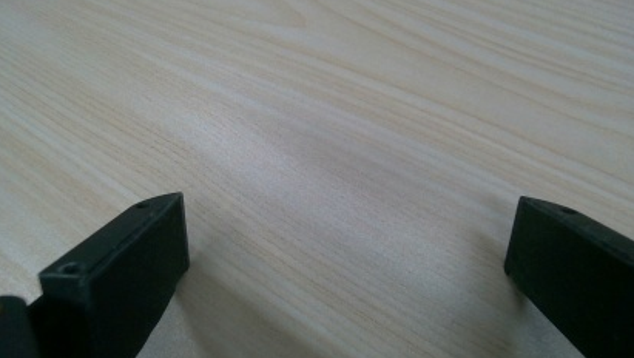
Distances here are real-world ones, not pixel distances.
Question: Distance, the point at column 491, row 50 to the point at column 514, row 45?
Answer: roughly 1.1 cm

Question: How far does the camera sit from the point at column 313, row 60?
Answer: roughly 13.6 cm

Question: What's the spatial distance between the point at column 574, row 341 and the point at column 317, row 286?
Answer: roughly 5.9 cm

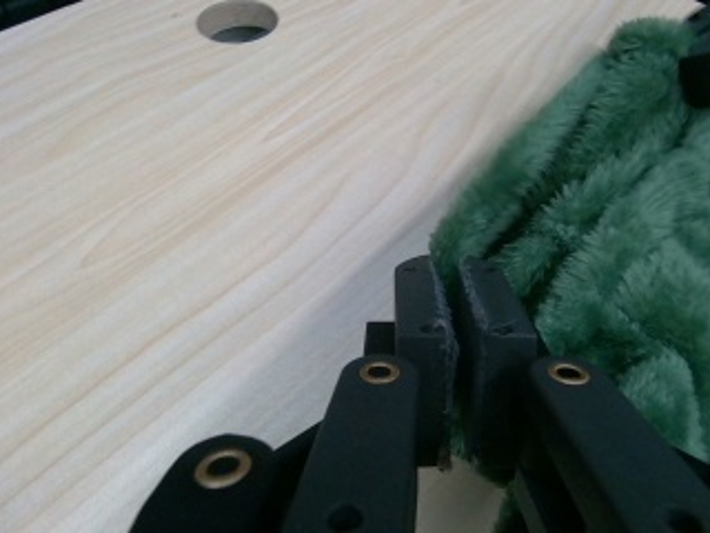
Question: Distance, the point at column 291, row 363 to the point at column 686, row 89?
Answer: roughly 16.2 cm

Question: How far does the camera sit from the point at column 584, row 345?
Answer: roughly 10.3 cm

Question: What's the spatial distance between the point at column 648, row 185 and the point at column 493, row 276?
Answer: roughly 7.1 cm

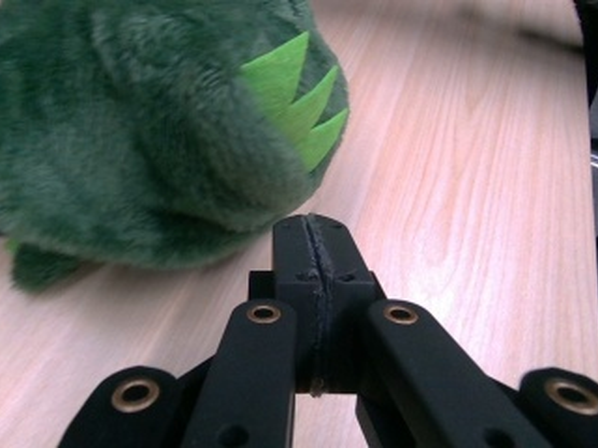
Question: Distance, the point at column 569, row 135 to the point at column 133, row 202?
Answer: roughly 23.6 cm

Question: How far does the camera sit from the point at column 133, row 202?
Answer: roughly 11.1 cm

Question: What's the spatial distance between the point at column 554, row 409 and the point at column 98, row 310?
Answer: roughly 13.1 cm

